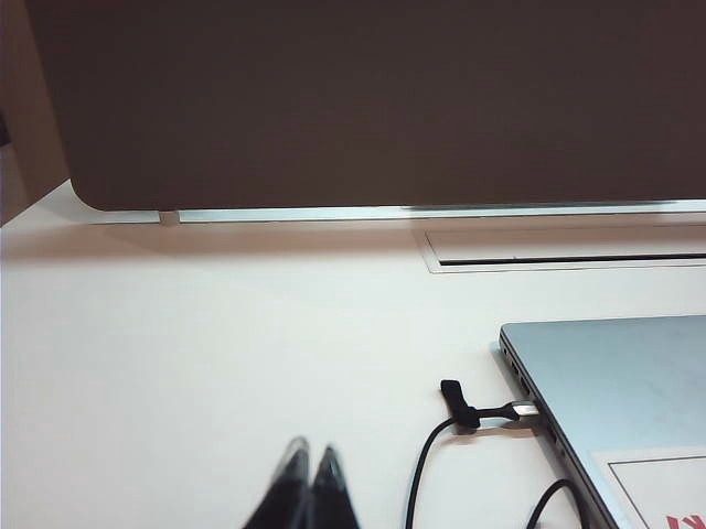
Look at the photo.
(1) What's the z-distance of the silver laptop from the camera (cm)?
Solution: 32 cm
